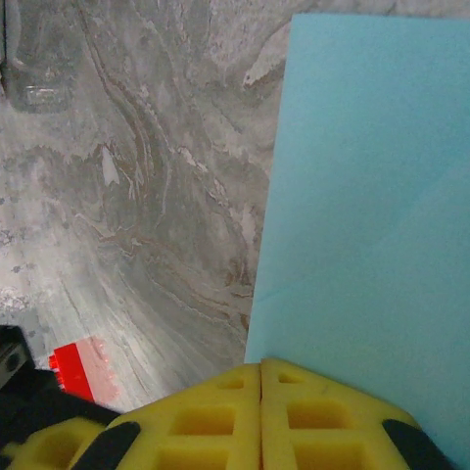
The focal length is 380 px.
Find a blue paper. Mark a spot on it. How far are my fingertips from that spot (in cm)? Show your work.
Where the fingertips would meet: at (263, 380), depth ~ 9.3 cm
Blue paper: at (412, 283), depth ~ 6.1 cm
Ahead = object depth - fingertip depth = 6.1 - 9.3 = -3.2 cm
Right of the fingertips ~ 2.3 cm
Down from the fingertips ~ -2.8 cm
Straight-line distance = sqrt(ahead**2 + right**2 + down**2) = sqrt((-3.2)**2 + 2.3**2 + (-2.8)**2) = 4.8 cm
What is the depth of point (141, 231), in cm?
15.5
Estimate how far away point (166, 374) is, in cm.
16.8
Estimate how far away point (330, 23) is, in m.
0.063
